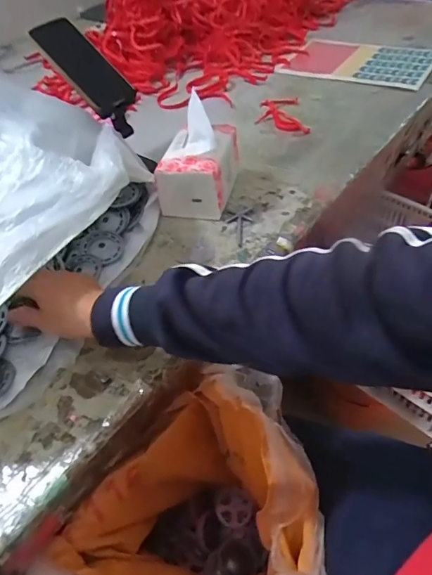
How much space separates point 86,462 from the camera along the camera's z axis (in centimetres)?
40.5

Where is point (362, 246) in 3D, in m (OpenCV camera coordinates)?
(0.115, -0.032, 0.333)

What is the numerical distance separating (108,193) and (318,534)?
46.1 cm

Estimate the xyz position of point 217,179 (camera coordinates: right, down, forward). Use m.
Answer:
(0.002, -0.149, 0.586)

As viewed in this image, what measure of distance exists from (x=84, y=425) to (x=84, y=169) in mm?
277

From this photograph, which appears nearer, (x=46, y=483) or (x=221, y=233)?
(x=46, y=483)

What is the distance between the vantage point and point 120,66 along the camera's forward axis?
956 millimetres

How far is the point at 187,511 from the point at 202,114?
0.655 meters

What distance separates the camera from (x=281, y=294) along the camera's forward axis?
349mm

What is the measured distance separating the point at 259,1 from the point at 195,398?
1000mm

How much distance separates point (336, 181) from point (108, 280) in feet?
1.278

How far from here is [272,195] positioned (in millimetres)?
654

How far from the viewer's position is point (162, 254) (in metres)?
0.586

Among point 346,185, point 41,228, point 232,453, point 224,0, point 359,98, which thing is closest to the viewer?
point 41,228

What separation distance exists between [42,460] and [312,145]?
0.613m

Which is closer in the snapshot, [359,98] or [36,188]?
[36,188]

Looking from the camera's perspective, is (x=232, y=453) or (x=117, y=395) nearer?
(x=117, y=395)

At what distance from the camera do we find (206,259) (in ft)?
1.861

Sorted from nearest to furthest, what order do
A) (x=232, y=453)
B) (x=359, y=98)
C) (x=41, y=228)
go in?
(x=41, y=228) < (x=232, y=453) < (x=359, y=98)

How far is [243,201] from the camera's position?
2.136 feet

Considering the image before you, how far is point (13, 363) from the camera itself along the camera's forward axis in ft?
1.560

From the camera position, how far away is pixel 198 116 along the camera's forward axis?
0.575m

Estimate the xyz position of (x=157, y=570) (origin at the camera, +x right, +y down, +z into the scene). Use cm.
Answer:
(-6.8, 32.9, 49.4)
